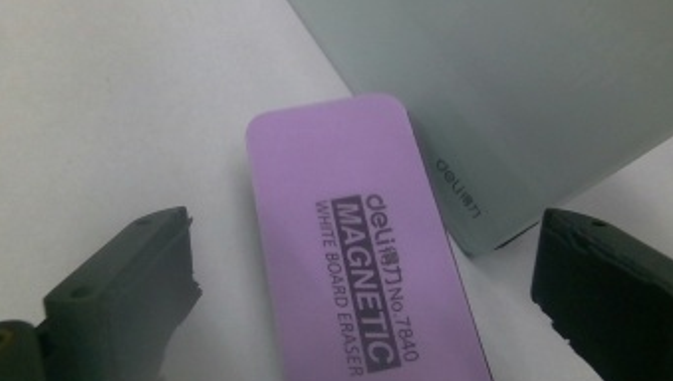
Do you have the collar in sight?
No.

